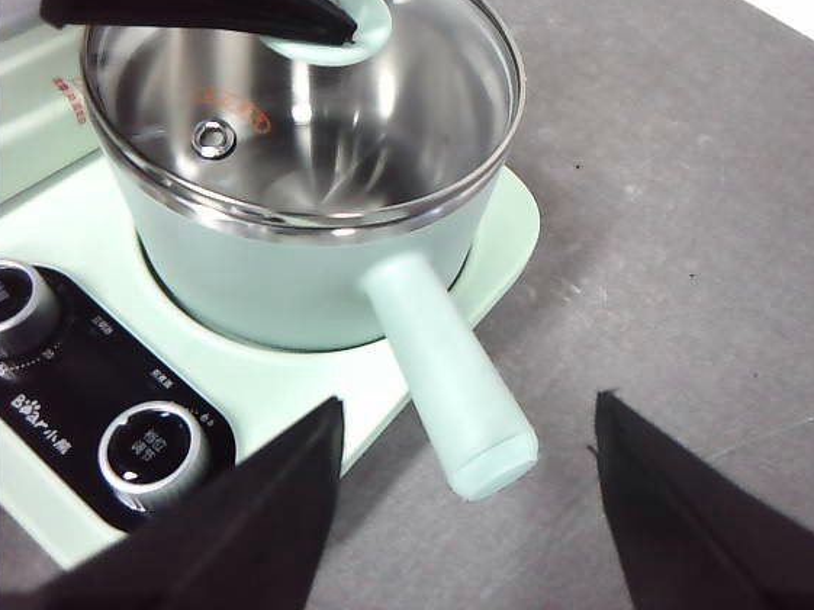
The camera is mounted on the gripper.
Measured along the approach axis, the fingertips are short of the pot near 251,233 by 8.8 cm.
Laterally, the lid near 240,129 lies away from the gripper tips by 9.1 cm to the left.
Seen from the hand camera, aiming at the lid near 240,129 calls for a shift up.
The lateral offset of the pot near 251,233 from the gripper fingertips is 6.8 cm to the left.
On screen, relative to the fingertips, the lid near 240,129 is higher.
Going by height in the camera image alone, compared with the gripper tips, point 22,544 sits lower.
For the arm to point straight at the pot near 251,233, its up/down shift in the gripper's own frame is 0.6 cm up.
